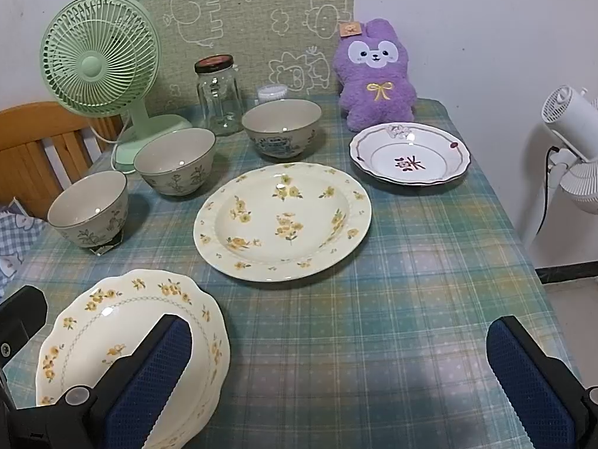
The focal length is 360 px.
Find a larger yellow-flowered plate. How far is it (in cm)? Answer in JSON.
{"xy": [276, 223], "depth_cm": 44.2}
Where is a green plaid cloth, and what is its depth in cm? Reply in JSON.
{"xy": [365, 414], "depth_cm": 26.5}
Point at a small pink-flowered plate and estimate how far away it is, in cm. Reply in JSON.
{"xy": [404, 154], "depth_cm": 55.2}
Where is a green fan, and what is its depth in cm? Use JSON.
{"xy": [100, 53], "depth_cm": 41.7}
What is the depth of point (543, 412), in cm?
6.9
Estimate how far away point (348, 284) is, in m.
0.371
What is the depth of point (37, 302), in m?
0.111
